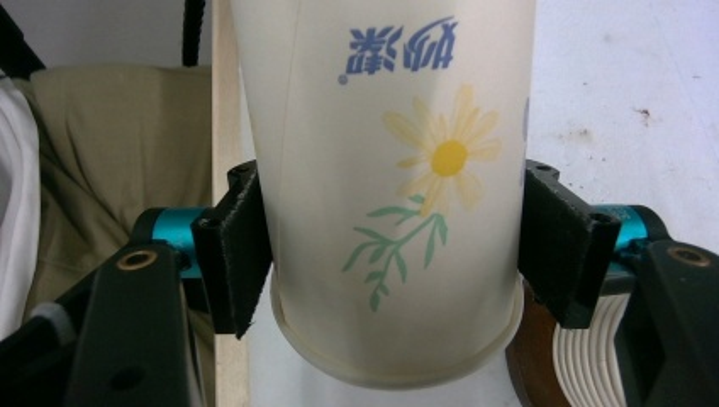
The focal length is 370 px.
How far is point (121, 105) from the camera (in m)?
0.301
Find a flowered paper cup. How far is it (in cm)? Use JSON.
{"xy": [385, 185], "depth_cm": 7.2}
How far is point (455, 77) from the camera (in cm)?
6.7
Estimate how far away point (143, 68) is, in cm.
32.1
